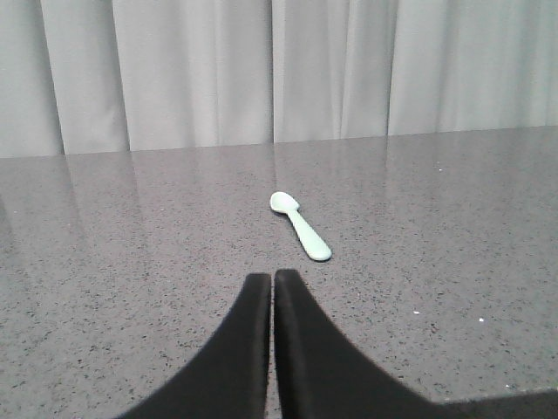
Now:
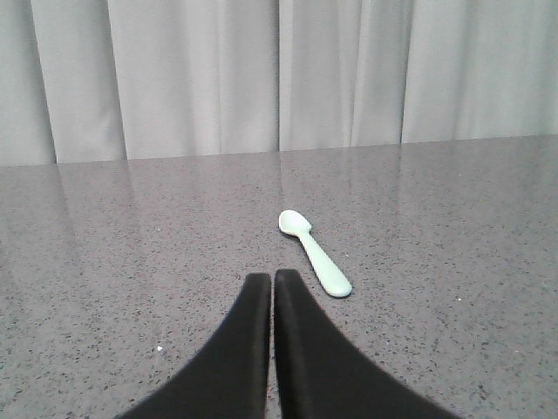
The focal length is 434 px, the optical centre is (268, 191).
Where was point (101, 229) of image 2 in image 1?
[110, 209]
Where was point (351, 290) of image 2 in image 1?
[331, 255]
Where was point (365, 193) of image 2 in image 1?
[350, 178]
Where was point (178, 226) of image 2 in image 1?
[179, 207]
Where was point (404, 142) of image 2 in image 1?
[390, 134]
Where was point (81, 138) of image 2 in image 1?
[87, 131]
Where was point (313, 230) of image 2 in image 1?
[301, 209]
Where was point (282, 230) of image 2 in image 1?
[272, 208]
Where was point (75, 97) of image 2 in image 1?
[82, 92]
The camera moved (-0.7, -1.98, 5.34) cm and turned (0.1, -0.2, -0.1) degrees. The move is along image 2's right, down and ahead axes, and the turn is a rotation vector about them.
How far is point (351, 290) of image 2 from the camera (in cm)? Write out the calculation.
In image 1: (331, 255)
Lens distortion: small
Without the rotation = (331, 255) rotated by (-0.1, 0.2, 0.1) degrees = (332, 256)
Disparity in y = 256 − 290 = -34 px
Pixels from centre = 256 − 191 = 65 px
Depth = (focal length × move down − pixels from centre × move ahead) / disparity = (434 × (-1.98) − 65 × 5.34) / (-34) = (-859.32 − 347.1) / (-34) = -1206.42 / (-34) = 35.5 cm
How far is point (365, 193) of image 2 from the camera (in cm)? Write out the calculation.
In image 1: (350, 178)
Lens distortion: small
Without the rotation = (350, 178) rotated by (-0.1, 0.2, 0.1) degrees = (352, 179)
Disparity in y = 179 − 193 = -14 px
Pixels from centre = 179 − 191 = -12 px
Depth = (focal length × move down − pixels from centre × move ahead) / disparity = (434 × (-1.98) − (-12) × 5.34) / (-14) = (-859.32 − (-64.08)) / (-14) = -795.24 / (-14) = 56.8 cm
